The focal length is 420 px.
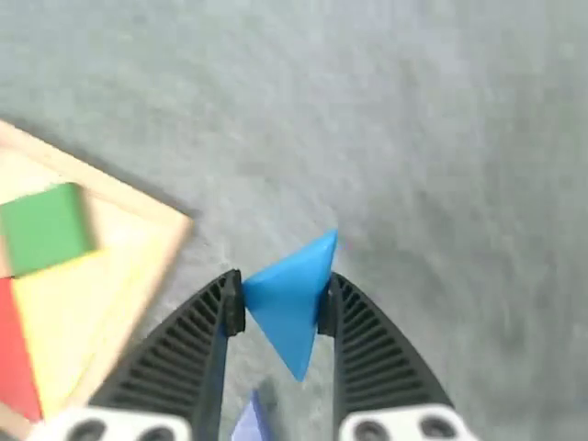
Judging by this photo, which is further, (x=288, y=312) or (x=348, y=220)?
(x=348, y=220)

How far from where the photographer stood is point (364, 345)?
9.8 cm

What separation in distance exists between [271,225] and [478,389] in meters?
0.125

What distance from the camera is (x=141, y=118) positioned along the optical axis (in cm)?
22.9

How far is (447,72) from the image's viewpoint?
218 millimetres

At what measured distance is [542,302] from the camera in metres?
0.199

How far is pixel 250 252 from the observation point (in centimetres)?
21.3

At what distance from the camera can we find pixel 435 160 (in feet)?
0.695

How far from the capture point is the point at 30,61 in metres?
0.239

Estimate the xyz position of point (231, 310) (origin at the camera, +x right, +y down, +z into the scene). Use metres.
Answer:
(-0.016, 0.026, 0.113)

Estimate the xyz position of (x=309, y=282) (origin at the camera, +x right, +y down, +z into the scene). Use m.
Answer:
(0.005, 0.019, 0.120)

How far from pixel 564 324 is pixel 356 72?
160 millimetres

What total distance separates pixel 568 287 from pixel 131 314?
210 mm

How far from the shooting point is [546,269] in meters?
0.201

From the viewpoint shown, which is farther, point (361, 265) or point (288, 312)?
point (361, 265)

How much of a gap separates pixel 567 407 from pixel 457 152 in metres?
0.130

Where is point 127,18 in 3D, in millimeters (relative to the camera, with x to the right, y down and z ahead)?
(-92, -112, 238)

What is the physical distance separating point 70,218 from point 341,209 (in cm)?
13.7

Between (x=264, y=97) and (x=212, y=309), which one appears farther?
(x=264, y=97)

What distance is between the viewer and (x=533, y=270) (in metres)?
0.201

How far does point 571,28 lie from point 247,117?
17.5cm
